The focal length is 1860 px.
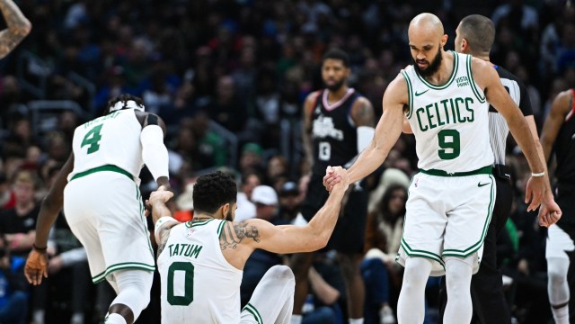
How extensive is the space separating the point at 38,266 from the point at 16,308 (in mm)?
4633

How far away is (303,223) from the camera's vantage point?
19.1 meters

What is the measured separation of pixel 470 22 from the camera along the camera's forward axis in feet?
49.6

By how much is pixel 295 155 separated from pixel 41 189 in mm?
7706

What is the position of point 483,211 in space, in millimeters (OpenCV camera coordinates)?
(1429, 356, 13566)

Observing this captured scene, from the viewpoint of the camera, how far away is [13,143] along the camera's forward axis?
29.5 meters

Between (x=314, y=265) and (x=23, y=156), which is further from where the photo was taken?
(x=23, y=156)

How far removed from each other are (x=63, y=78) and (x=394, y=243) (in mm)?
13700

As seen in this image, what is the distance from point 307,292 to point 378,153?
5844 mm

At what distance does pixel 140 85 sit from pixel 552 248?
60.9ft

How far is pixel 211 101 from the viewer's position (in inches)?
1302

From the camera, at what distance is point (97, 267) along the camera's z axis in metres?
15.3

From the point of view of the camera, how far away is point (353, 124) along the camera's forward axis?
19397mm

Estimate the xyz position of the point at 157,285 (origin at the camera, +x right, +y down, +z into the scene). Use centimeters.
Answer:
(-147, 140, 2118)

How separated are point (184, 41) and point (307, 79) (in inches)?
163

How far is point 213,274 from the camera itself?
1255cm

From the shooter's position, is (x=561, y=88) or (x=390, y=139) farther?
(x=561, y=88)

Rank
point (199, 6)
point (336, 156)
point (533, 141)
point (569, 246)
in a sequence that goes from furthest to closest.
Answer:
point (199, 6)
point (336, 156)
point (569, 246)
point (533, 141)

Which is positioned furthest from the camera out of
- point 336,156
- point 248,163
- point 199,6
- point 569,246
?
point 199,6

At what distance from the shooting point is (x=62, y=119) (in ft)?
103

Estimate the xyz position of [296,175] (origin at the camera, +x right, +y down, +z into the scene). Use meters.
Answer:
(0.14, 0.21, 30.35)

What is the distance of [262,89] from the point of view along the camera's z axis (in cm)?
3431
